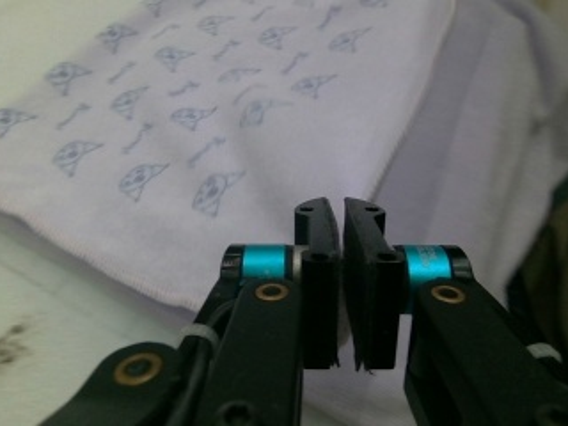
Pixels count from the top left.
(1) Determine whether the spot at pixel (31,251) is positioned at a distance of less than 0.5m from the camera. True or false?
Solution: True.
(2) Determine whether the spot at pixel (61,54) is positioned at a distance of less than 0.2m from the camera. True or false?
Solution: False.
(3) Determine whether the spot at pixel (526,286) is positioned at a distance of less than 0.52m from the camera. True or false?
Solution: True.
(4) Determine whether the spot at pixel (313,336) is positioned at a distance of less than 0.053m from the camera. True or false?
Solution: False.
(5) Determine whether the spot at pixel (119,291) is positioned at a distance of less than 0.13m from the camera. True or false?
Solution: False.
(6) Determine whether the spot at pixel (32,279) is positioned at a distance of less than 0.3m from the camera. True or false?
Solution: True.
